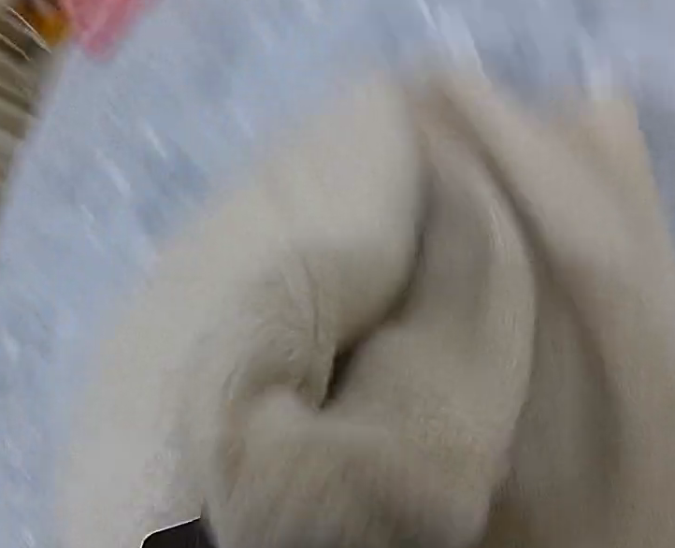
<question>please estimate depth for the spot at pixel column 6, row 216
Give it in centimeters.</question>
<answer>About 93.6 centimeters</answer>
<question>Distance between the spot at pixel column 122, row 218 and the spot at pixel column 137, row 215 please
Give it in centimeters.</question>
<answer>About 3.5 centimeters</answer>
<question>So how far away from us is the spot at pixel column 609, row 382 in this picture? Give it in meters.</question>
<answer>About 0.175 meters</answer>
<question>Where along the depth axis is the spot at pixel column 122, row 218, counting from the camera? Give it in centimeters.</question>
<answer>About 53.3 centimeters</answer>
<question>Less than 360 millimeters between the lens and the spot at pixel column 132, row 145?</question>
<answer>No</answer>
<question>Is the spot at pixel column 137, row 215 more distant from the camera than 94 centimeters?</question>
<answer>No</answer>
